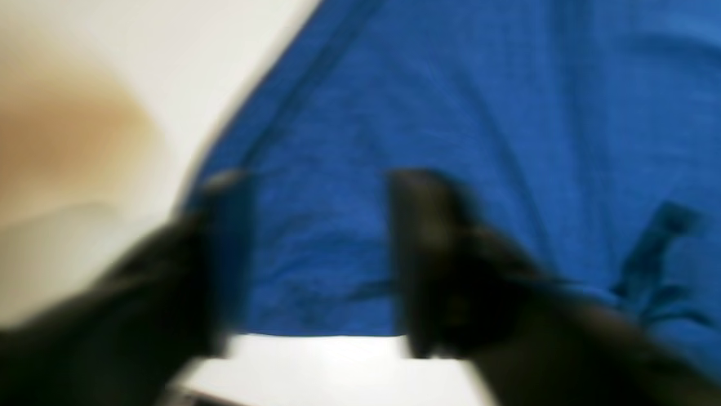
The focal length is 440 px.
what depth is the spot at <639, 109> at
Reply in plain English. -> The camera sees the spot at <639, 109> at a depth of 0.287 m.
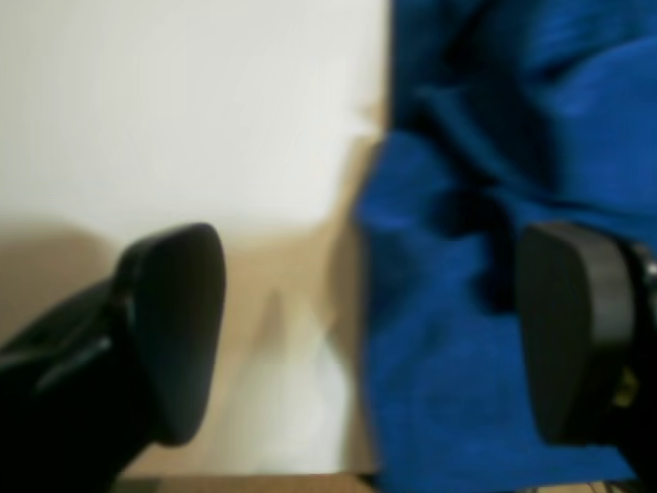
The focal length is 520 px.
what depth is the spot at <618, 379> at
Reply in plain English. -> The camera sees the spot at <618, 379> at a depth of 0.075 m.
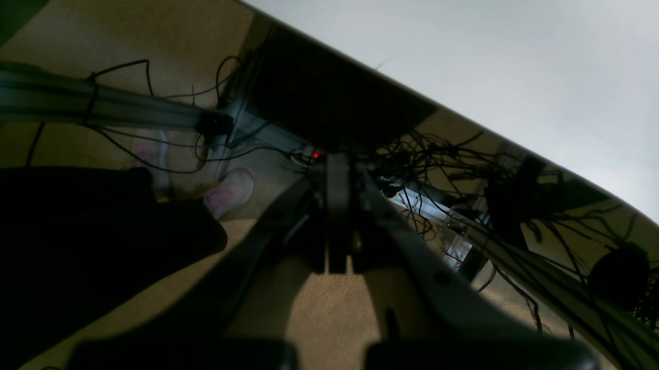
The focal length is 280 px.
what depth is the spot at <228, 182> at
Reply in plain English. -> The camera sees the spot at <228, 182> at a depth of 0.885 m.
